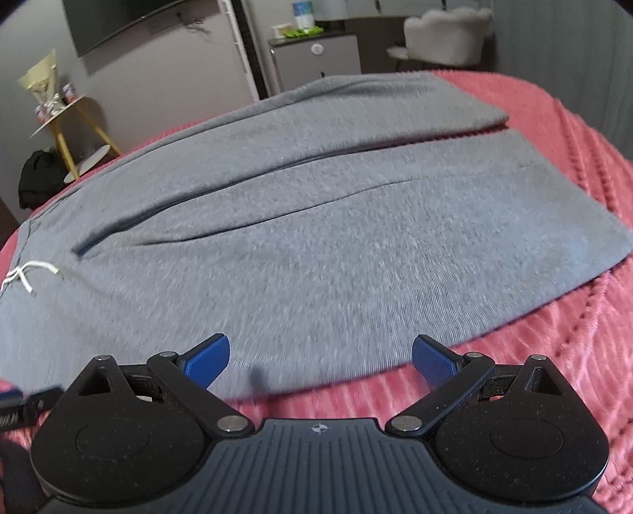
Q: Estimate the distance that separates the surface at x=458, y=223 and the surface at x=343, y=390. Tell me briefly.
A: About 15.6 centimetres, straight-line.
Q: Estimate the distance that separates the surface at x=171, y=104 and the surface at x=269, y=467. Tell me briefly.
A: About 214.5 centimetres, straight-line.
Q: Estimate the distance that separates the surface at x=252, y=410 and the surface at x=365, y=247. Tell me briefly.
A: About 14.0 centimetres, straight-line.
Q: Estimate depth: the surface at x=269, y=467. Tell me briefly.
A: Maybe 4.5 centimetres.
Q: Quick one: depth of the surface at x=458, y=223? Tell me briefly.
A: About 21.6 centimetres from the camera.
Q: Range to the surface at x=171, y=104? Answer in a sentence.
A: I'd say 157.9 centimetres.
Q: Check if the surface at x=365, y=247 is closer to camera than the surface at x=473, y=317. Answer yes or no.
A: no
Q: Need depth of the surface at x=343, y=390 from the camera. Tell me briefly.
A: Approximately 16.2 centimetres.
